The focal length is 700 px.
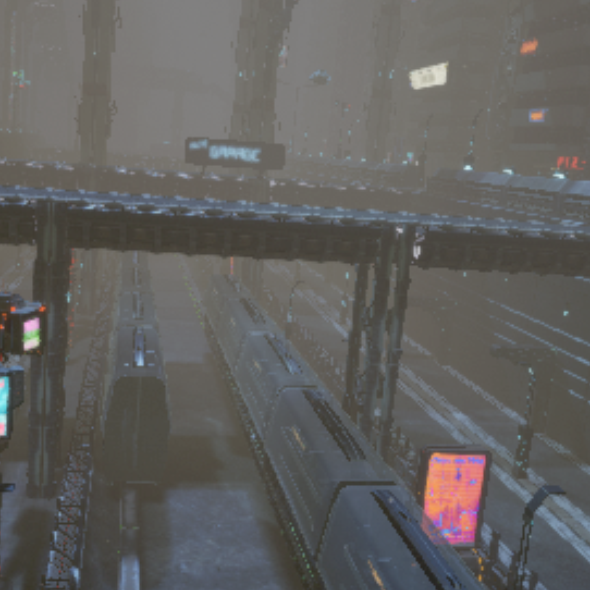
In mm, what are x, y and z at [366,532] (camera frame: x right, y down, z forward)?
(1885, 6541, 20064)

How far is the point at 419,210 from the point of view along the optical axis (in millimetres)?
58235

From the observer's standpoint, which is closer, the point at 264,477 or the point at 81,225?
the point at 81,225

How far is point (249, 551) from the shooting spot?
2774cm

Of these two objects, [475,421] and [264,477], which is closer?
[264,477]

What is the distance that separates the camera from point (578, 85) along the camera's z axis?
181 ft

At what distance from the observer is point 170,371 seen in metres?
47.8

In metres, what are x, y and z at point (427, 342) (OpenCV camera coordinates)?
(10.14, 3.58, 56.36)

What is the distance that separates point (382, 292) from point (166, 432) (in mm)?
10764

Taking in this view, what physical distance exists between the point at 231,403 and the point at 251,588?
1522cm

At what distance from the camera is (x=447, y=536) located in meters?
28.6

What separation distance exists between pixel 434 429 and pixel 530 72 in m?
36.5

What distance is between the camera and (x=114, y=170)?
53.2m

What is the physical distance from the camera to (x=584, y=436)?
3800 centimetres

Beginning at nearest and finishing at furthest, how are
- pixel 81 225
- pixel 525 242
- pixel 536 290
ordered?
pixel 81 225 < pixel 525 242 < pixel 536 290

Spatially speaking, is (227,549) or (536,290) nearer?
(227,549)

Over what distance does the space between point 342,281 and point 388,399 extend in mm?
48026

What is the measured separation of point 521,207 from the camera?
1770 inches

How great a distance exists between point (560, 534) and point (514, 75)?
4796cm

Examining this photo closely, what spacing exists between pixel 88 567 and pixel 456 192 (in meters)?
38.9

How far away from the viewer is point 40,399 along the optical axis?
1044 inches

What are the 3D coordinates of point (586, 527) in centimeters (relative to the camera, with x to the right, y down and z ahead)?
(1193, 957, 3087)

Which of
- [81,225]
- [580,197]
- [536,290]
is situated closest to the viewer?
[81,225]
